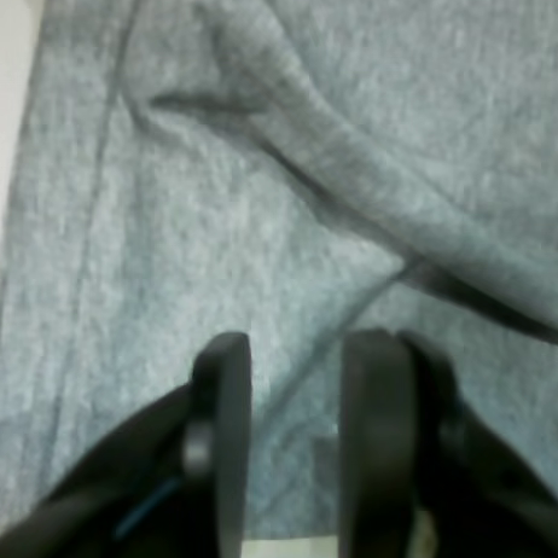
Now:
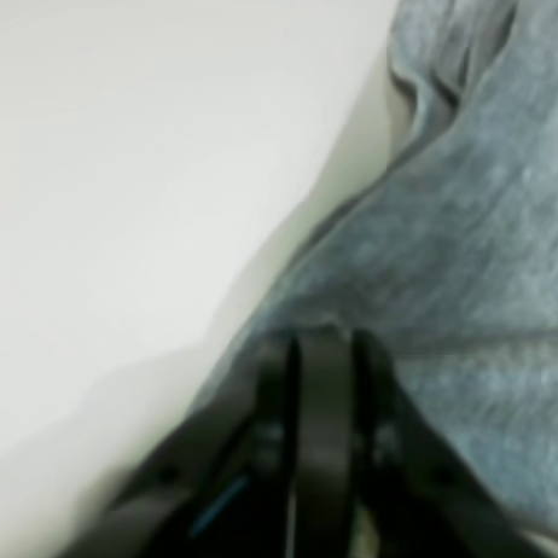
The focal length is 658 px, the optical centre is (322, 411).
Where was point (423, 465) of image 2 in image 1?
on the gripper
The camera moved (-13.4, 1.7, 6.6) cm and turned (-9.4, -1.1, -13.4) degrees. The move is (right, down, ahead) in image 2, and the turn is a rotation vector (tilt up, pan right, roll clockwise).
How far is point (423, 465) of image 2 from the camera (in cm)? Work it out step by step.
Match in image 1: it moves with the camera, so can't triangulate
Depth: about 8.8 cm
